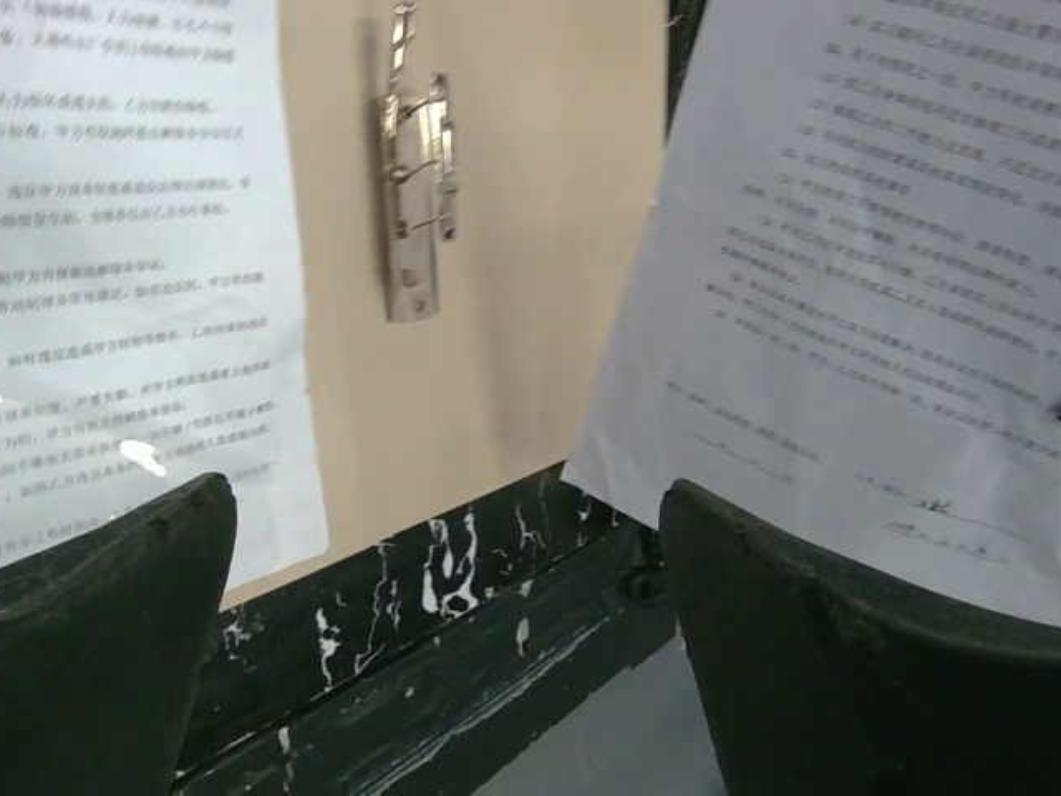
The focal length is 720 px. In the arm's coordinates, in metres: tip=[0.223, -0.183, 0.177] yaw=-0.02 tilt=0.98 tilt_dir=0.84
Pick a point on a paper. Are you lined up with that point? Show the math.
Paper: pixel (37, 277)
Where the gripper would land if lowered straight down: (148, 391)
Offset right in the image ≈ -0.033 m
Offset up in the image ≈ 0.041 m
Image right, in the arm's axes = (cos(yaw), sin(yaw)) = (cos(-0.02), sin(-0.02)) = (1.000, -0.020)
Image up, in the arm's axes = (-sin(yaw), cos(yaw)) = (0.020, 1.000)
Move = offset right * image right + offset up * image up = -0.033 * (1.000, -0.020) + 0.041 * (0.020, 1.000) = (-0.032, 0.042) m
New position = tip + move = (0.223, -0.183) + (-0.032, 0.042) = (0.191, -0.141) m
Distance to move = sqrt((-0.032)^2 + 0.042^2) = 0.053 m
Lined up (within 0.02 m)? 0.053 >= 0.02, so no
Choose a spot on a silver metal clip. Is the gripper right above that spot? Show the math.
Silver metal clip: pixel (418, 153)
Where the gripper would land if lowered straight down: (148, 391)
Offset right in the image ≈ 0.124 m
Offset up in the image ≈ 0.095 m
Image right, in the arm's axes = (cos(yaw), sin(yaw)) = (cos(-0.02), sin(-0.02)) = (1.000, -0.020)
Image up, in the arm's axes = (-sin(yaw), cos(yaw)) = (0.020, 1.000)
Move = offset right * image right + offset up * image up = 0.124 * (1.000, -0.020) + 0.095 * (0.020, 1.000) = (0.126, 0.093) m
New position = tip + move = (0.223, -0.183) + (0.126, 0.093) = (0.349, -0.090) m
Distance to move = sqrt(0.126^2 + 0.093^2) = 0.157 m
Lined up (within 0.02 m)? 0.157 >= 0.02, so no
